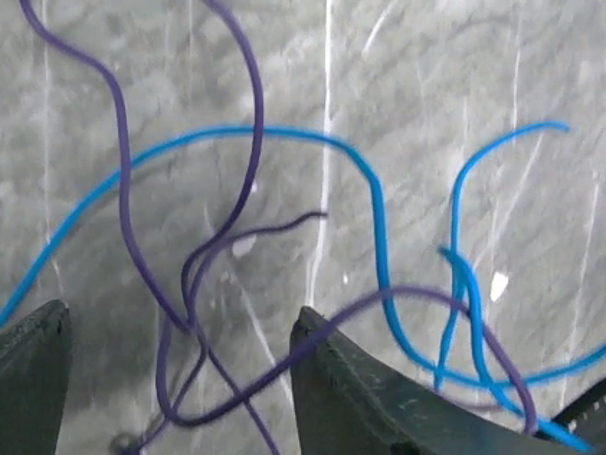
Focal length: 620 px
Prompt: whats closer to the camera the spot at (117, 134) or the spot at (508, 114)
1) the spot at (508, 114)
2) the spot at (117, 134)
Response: 2

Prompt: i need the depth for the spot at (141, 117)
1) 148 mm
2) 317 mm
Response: 1

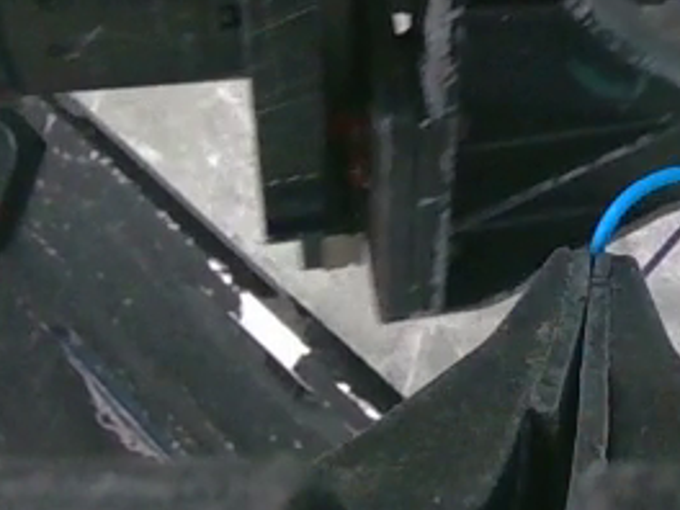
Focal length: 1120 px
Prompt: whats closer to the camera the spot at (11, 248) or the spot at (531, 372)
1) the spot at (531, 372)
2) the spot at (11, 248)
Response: 1

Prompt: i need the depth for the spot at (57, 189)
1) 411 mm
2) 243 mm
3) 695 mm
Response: 1

